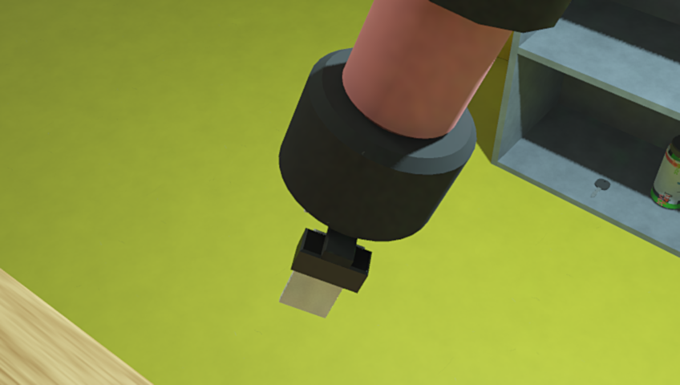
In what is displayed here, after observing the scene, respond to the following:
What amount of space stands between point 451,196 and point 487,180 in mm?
86

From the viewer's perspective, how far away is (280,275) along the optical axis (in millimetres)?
1331

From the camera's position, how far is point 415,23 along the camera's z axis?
25.4cm

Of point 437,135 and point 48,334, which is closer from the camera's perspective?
point 437,135

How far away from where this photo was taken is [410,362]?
120.2cm

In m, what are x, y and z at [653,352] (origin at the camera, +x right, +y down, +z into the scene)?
(0.499, 0.254, 1.212)

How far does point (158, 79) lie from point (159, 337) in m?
0.715

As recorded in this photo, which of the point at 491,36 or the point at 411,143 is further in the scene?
the point at 411,143

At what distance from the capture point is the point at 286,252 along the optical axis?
136.9 centimetres

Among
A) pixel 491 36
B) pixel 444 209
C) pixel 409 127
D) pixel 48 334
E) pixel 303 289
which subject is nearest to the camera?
pixel 491 36

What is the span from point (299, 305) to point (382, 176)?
0.096 metres

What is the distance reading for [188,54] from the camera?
181.5 centimetres

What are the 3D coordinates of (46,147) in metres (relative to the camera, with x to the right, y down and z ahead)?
(-0.608, -0.092, 1.579)

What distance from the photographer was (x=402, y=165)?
281 millimetres

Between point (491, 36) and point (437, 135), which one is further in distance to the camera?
point (437, 135)

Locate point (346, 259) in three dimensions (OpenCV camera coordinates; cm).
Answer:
(0.3, 2.7, 30.6)

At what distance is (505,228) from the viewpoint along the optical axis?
55.37 inches

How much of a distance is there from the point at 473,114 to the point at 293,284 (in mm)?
1356

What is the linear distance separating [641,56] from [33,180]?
3.804ft

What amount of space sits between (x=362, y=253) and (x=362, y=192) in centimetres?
3.8

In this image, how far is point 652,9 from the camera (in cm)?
139.3

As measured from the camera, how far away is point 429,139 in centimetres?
29.2

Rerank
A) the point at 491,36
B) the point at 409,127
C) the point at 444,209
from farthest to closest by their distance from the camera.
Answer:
1. the point at 444,209
2. the point at 409,127
3. the point at 491,36
